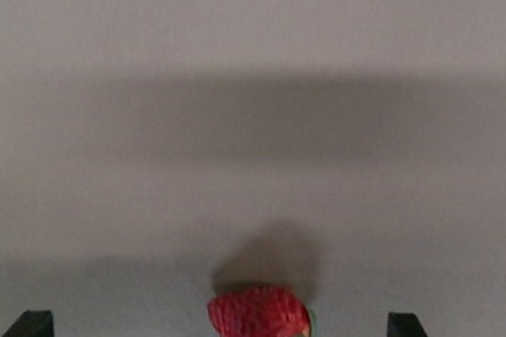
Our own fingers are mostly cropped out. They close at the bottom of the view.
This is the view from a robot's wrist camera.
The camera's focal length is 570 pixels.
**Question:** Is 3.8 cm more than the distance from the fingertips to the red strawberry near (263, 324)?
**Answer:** Yep.

